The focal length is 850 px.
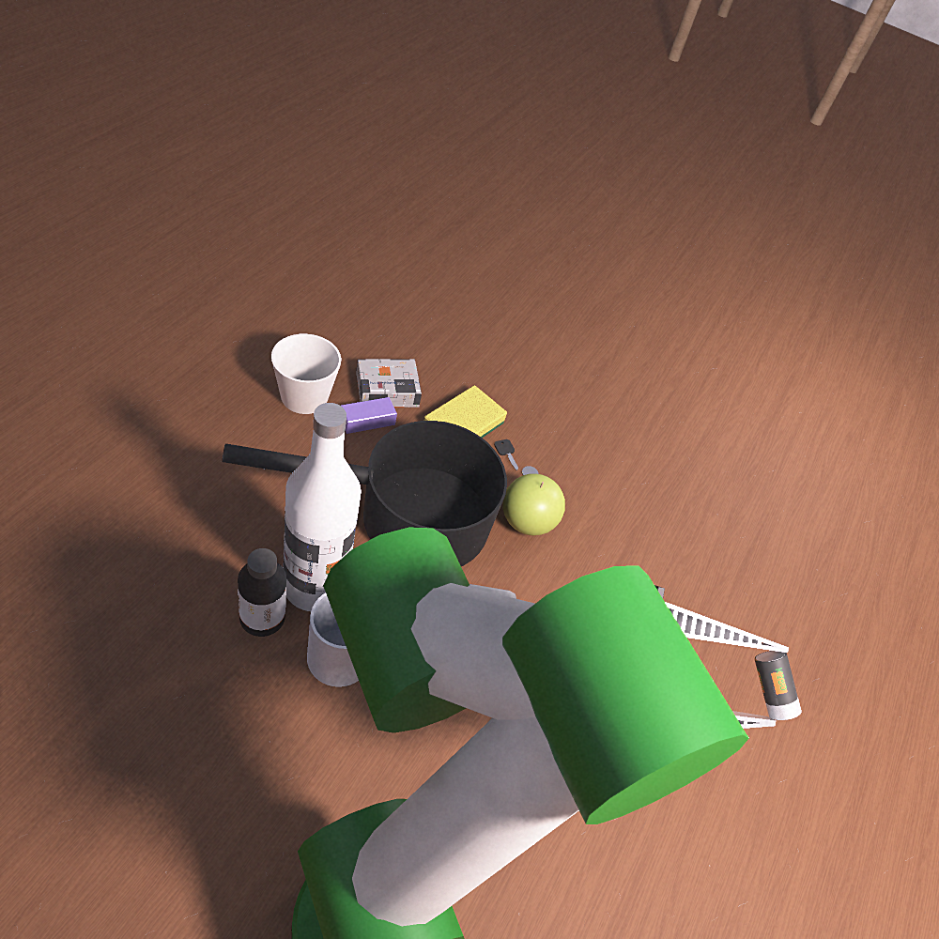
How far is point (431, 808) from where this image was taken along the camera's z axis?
0.587 metres

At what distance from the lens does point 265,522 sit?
41.61 inches

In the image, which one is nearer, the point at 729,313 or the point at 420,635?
the point at 420,635

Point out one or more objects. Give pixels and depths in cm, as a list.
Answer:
- battery (777, 685): 69.0 cm

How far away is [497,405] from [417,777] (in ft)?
1.758

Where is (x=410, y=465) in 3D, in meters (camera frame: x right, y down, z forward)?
(-0.078, -0.006, 1.140)

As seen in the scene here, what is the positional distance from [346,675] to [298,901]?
0.742 feet

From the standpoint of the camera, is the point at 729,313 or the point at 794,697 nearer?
the point at 794,697

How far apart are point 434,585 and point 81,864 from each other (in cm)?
47.4

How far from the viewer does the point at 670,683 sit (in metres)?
0.465

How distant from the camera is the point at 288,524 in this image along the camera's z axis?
88.6 centimetres

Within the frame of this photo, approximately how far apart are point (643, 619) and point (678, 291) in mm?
1136

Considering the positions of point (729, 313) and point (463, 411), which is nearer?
point (463, 411)

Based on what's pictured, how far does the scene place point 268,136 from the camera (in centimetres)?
158.0

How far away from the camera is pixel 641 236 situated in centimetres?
160.2

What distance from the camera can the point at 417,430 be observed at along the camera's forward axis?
1.089 meters

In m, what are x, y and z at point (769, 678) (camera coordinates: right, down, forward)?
(0.243, 0.169, 0.691)

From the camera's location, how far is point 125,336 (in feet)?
3.957
